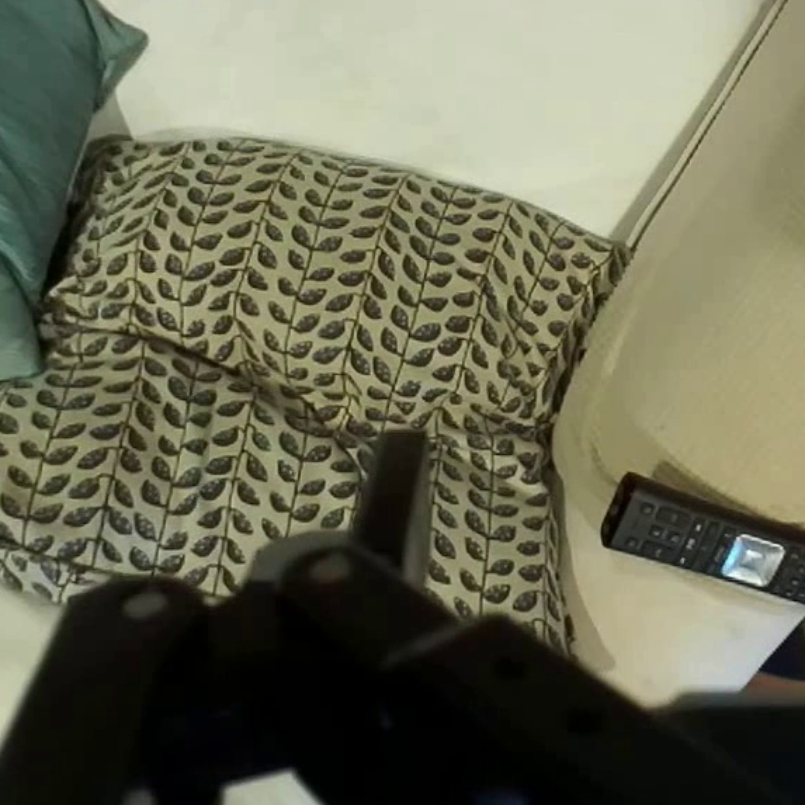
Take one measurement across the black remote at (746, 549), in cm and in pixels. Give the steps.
Real size ~ 4.5 cm
Endpoints: (737, 582), (757, 517)
Apparent size = sqrt((757 - 737)**2 + (582 - 517)**2) = 68 px
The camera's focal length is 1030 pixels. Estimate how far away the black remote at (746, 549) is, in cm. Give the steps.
Distance from the camera = focal length * real size / apparent size = 1030 * 4.5 / 68 = 68.2 cm
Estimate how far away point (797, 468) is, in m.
0.657
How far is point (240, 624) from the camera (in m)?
0.113
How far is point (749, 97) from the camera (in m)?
0.733
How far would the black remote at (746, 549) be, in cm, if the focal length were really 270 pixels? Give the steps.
Distance from the camera = focal length * real size / apparent size = 270 * 4.5 / 68 = 17.9 cm
